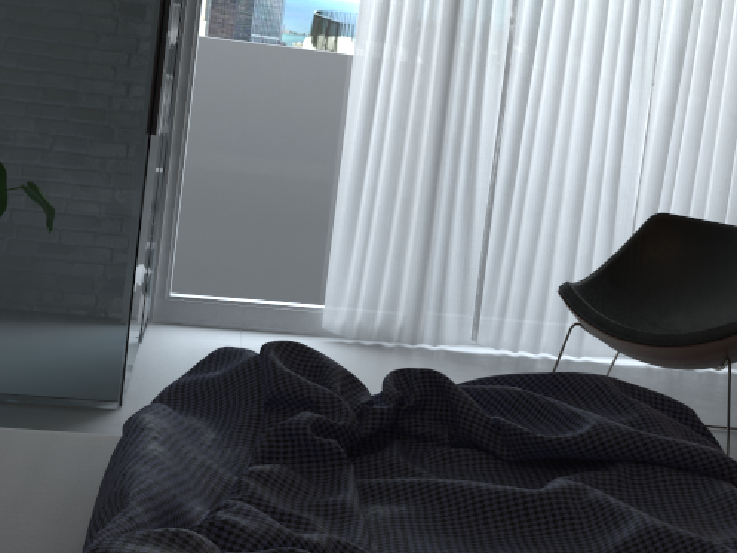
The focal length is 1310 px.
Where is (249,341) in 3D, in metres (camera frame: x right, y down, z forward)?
(-0.45, 0.24, 5.11)

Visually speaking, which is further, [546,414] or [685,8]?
[685,8]

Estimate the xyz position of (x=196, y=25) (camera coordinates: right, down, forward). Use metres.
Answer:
(-0.66, -0.97, 5.07)

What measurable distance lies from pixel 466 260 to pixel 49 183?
187 centimetres

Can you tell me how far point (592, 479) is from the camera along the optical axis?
6.45ft

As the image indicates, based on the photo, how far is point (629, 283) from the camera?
4.73 metres

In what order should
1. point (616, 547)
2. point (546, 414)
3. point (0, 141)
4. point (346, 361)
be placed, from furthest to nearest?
point (346, 361) > point (0, 141) > point (546, 414) > point (616, 547)

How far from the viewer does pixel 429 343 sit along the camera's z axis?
17.4 feet

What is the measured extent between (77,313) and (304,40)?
5.45 feet

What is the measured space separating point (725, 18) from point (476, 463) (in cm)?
361

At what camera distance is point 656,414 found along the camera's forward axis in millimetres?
2190

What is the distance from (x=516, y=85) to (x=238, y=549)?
3847mm

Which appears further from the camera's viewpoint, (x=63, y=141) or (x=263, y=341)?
(x=263, y=341)

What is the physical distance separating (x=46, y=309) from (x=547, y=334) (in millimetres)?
2178

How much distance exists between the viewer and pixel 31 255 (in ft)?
13.0

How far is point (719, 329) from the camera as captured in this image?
4.06m

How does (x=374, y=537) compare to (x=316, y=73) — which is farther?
(x=316, y=73)

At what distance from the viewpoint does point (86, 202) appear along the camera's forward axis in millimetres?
3960

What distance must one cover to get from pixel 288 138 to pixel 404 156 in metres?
0.47

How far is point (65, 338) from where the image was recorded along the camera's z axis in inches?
159

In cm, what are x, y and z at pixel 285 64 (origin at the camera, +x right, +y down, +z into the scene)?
(-33, -84, 518)

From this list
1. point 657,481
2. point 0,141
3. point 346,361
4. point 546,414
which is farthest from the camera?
point 346,361

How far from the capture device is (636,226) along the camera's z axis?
5317mm
